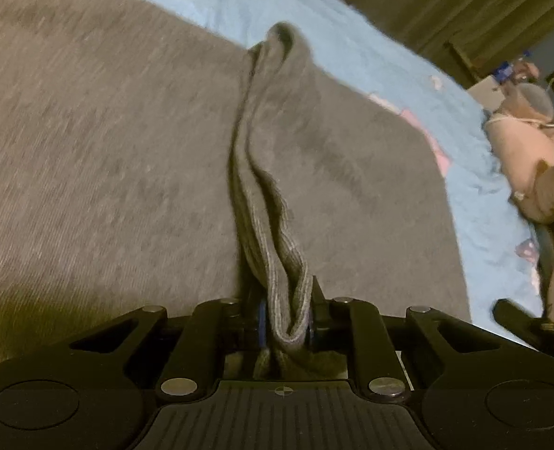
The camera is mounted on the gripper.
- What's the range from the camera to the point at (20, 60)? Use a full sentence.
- By my estimate, the point at (20, 60) is 126 mm from the camera.
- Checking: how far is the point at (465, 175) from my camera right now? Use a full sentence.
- Seen from the camera, the point at (465, 175) lies at a depth of 407 mm.
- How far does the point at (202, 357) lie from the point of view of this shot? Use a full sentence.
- The z-distance from the camera to the point at (202, 357) is 74 mm.
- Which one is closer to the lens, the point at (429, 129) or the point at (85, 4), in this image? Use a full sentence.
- Comparing the point at (429, 129) with the point at (85, 4), the nearer to the camera is the point at (85, 4).
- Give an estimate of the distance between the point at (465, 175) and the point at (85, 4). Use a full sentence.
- From the point at (465, 175) to the point at (85, 4) it is 439 mm.
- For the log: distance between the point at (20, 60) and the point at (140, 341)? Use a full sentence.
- The vector from the point at (20, 60) to the point at (140, 341) has a length of 150 mm.
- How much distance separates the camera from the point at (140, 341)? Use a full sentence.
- The point at (140, 341) appears at a camera distance of 77 mm.
